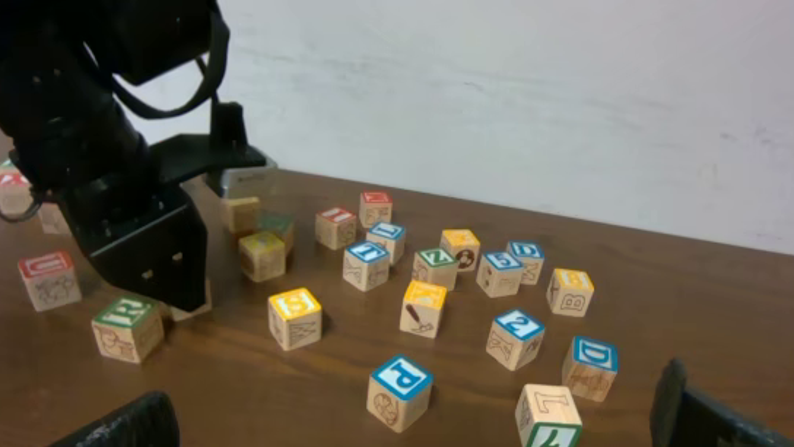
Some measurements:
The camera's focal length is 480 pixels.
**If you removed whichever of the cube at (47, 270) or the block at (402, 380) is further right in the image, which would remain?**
The cube

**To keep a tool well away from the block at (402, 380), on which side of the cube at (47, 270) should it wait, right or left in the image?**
Left

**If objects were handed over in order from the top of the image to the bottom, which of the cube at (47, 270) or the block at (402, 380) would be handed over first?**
The cube

